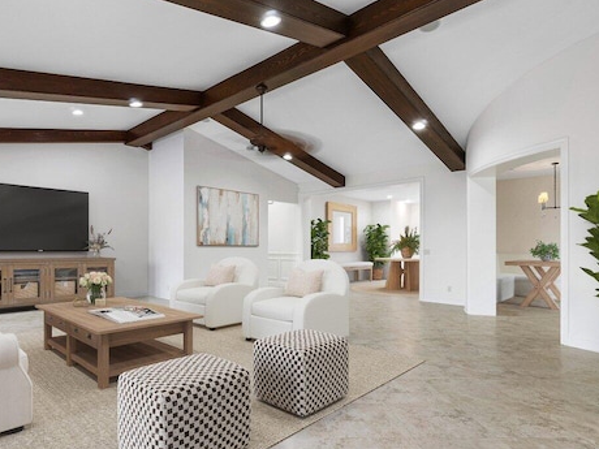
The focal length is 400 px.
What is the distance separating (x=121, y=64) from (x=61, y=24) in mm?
940

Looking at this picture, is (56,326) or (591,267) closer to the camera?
(56,326)

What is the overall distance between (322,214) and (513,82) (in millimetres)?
5737

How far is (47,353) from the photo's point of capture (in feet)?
11.5

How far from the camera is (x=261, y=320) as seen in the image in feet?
13.1

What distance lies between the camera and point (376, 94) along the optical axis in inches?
197

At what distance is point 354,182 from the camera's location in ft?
27.1

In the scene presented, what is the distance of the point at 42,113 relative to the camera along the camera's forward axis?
201 inches

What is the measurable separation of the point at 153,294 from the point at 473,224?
555 cm

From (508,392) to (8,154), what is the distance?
6872mm

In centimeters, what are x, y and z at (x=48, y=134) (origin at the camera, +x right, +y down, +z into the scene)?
(-383, -137, 586)

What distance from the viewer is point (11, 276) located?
17.5ft

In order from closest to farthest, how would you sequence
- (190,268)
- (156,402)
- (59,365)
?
(156,402), (59,365), (190,268)

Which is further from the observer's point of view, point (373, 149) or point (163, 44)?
point (373, 149)

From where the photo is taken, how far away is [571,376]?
3.37 m

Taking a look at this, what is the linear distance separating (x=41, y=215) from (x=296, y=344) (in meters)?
5.34

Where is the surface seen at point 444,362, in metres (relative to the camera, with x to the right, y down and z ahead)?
(1.25, 1.21, 3.66)

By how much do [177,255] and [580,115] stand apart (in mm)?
5750

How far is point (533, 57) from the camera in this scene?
4.54 m

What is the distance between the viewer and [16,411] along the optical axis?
6.76ft

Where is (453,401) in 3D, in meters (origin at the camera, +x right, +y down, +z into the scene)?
(1.01, 1.18, 2.78)

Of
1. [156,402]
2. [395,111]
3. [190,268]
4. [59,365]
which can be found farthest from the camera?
[190,268]
